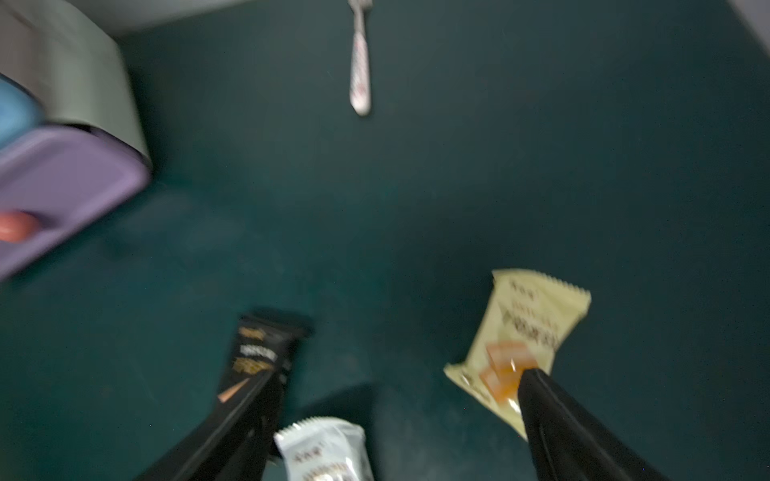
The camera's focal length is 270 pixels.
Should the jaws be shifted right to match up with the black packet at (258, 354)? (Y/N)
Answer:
N
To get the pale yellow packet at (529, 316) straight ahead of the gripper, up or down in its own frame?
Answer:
down
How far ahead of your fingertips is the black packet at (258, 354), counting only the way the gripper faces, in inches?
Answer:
2.7
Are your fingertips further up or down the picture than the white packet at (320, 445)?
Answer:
up
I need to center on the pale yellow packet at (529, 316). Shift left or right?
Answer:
right
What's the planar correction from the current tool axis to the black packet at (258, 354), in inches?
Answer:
3.6 left; 2.4 down
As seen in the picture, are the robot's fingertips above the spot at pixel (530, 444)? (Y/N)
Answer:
Y
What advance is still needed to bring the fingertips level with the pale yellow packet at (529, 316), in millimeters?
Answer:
71
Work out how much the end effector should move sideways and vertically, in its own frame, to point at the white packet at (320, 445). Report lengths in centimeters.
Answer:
4.2 left; 8.8 down
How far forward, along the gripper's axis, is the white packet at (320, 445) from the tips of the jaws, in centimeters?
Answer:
2.9
